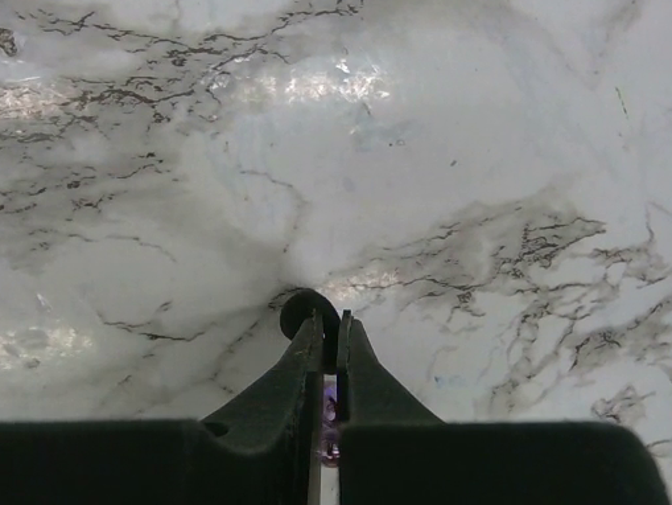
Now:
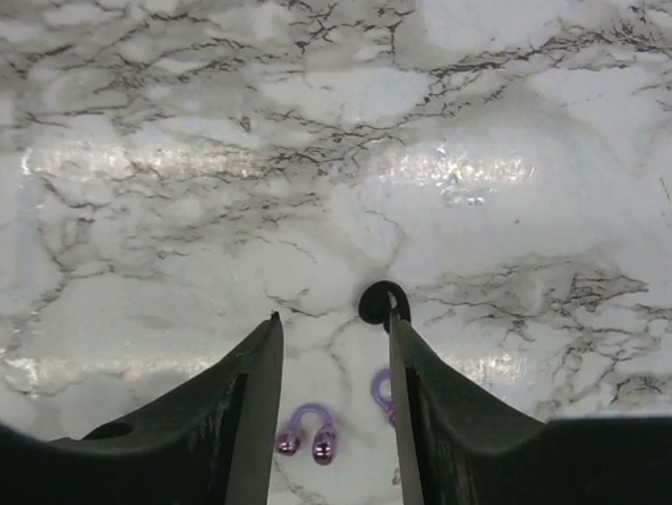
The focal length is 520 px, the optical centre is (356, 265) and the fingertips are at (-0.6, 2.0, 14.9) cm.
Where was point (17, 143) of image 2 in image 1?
out of view
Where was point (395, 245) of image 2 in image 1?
[292, 217]
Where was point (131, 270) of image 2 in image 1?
out of view
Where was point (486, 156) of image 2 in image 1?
[406, 73]
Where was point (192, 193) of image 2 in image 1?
out of view
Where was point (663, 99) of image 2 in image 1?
out of view
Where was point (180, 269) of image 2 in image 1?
out of view
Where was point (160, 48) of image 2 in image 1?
out of view
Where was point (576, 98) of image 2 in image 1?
out of view
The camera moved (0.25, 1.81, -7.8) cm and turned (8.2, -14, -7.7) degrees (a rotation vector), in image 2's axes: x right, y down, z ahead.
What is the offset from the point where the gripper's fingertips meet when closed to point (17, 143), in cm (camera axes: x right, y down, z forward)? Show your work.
Match in image 1: out of view, so can't triangulate
Estimated depth ~ 22.6 cm
Right of the camera ~ -14.9 cm
Down from the camera ~ -5.4 cm
From the fingertips = (right, down, depth) - fingertips = (-14.9, -5.4, 22.6) - (-0.6, 2.0, 14.9) = (-14.3, -7.4, 7.7) cm
Between the fingers? no
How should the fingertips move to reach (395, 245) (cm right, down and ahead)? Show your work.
Match in image 1: (292, 217)
Lens distortion: small
Without the rotation = (292, 217) rotated by (-8.2, 14, 7.7) degrees = (422, 292)
Disparity in y = 292 - 245 = 47 px
Pixels from centre = 292 - 265 = 27 px
Depth = (focal length * move down - pixels from centre * move ahead) / disparity = (520 * 1.81 - 27 * (-7.8)) / 47 = (941.2 - (-210.6)) / 47 = 1151.8 / 47 = 24.5 cm
Right of the camera = (x - centre x) * depth / focal length = (395 - 356) * 24.5 / 520 = 1.8 cm
Down from the camera = (y - centre y) * depth / focal length = (245 - 265) * 24.5 / 520 = -0.9 cm
From the fingertips = (right, down, depth) - fingertips = (1.8, -0.9, 24.5) - (-0.6, 2.0, 14.9) = (2.4, -2.9, 9.6) cm
Between the fingers? no
